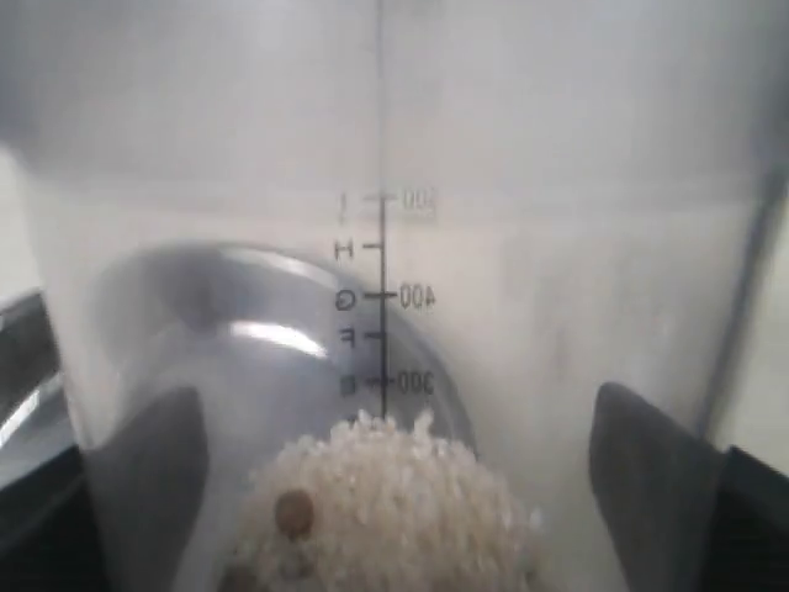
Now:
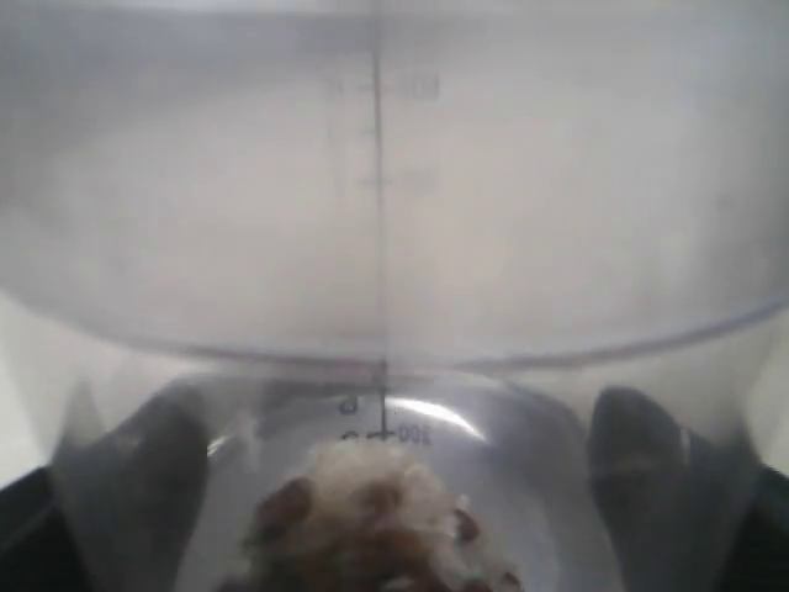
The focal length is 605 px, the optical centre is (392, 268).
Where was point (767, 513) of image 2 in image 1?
on the gripper
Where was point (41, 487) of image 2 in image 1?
on the gripper
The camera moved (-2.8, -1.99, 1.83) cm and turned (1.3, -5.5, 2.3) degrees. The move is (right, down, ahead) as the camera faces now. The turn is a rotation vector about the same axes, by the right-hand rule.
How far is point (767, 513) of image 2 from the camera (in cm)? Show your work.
In image 1: it moves with the camera, so can't triangulate
Depth by eye ≈ 7.5 cm
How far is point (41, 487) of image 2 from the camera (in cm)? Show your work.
In image 1: it moves with the camera, so can't triangulate
Depth by eye ≈ 8.4 cm
